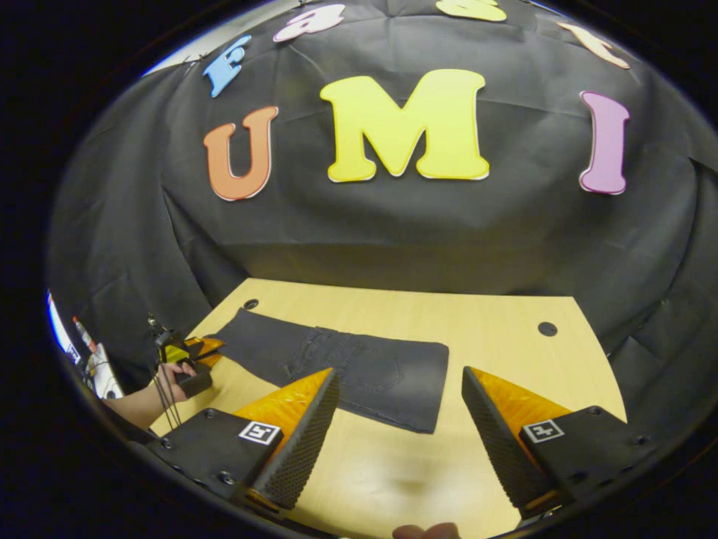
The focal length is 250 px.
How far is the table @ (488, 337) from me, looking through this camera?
48.2 centimeters.
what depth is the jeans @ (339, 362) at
46.9 centimeters.
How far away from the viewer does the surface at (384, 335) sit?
55.2 centimeters.
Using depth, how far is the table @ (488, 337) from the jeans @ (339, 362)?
34.4 centimeters.
